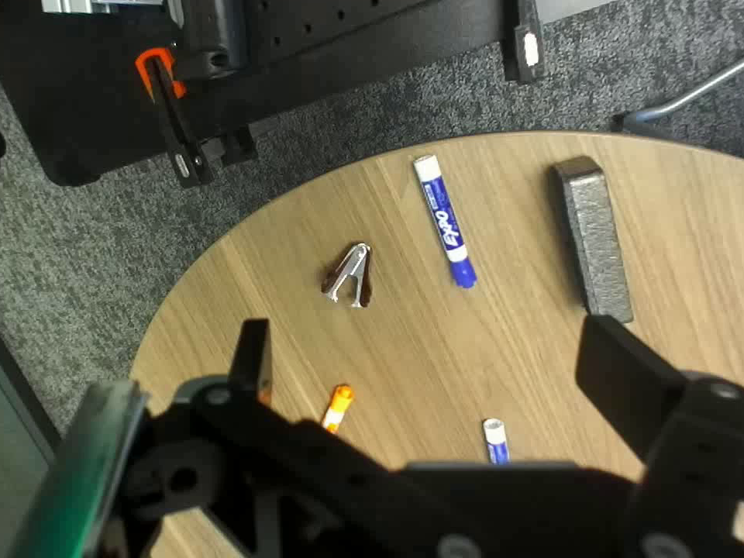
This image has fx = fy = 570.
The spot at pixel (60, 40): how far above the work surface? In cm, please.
2.4 centimeters.
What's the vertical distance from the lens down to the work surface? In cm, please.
48.7 centimeters.
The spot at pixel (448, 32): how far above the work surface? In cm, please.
1.9 centimeters.
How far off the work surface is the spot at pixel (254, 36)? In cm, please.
3.1 centimeters.
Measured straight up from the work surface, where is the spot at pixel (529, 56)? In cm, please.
3.9 centimeters.
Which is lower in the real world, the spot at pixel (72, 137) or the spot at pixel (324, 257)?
The spot at pixel (324, 257).
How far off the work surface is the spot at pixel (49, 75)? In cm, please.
2.4 centimeters.
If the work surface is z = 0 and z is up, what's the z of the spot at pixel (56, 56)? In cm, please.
2.4 centimeters.
